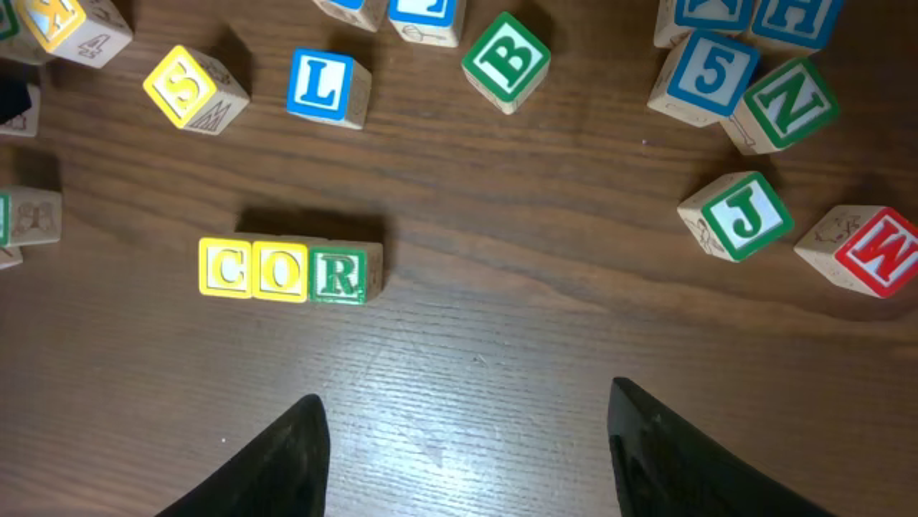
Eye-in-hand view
With the gripper at the image centre, which of its sides is more likely to bump the yellow block at 180,86, right or left?
left
To get farther from the yellow block at 180,86, which way should the gripper slide sideways in the camera's view, left or right?
right
